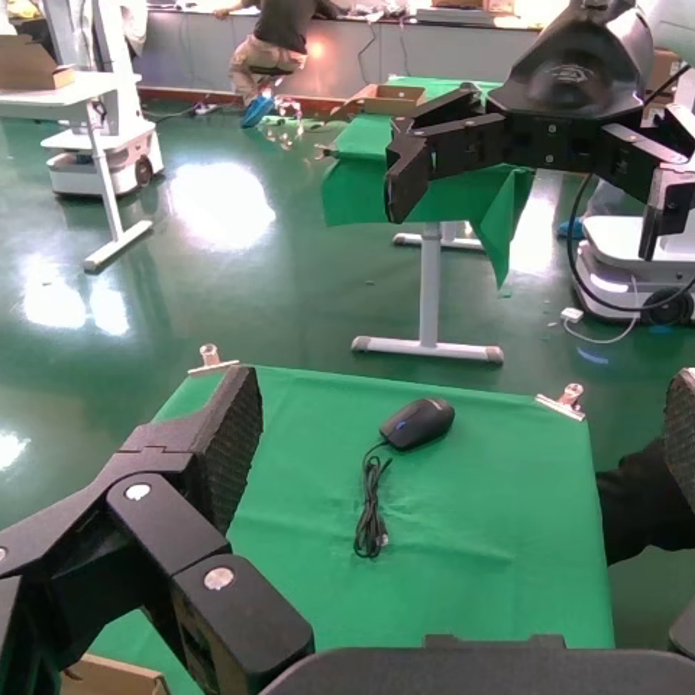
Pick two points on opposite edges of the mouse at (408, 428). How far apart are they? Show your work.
Real span ~ 10.8 cm
Opposite edges: (383, 441), (451, 407)
Span in the image = sqrt((451 - 383)**2 + (441 - 407)**2) = 76 px
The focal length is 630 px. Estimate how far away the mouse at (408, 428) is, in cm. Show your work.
Distance from the camera = focal length * real span / span in the image = 630 * 10.8 / 76 = 89.5 cm
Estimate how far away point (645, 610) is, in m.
1.247
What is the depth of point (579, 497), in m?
0.807
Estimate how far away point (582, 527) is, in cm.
76.8
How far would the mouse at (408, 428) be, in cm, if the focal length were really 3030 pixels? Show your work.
Distance from the camera = focal length * real span / span in the image = 3030 * 10.8 / 76 = 430.6 cm
